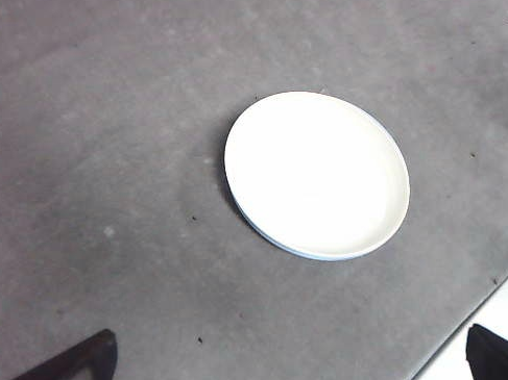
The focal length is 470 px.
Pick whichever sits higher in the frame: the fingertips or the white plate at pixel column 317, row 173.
the white plate at pixel column 317, row 173
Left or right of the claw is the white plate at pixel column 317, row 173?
right
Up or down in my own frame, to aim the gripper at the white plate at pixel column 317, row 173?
down
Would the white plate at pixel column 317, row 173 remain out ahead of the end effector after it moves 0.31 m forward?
yes
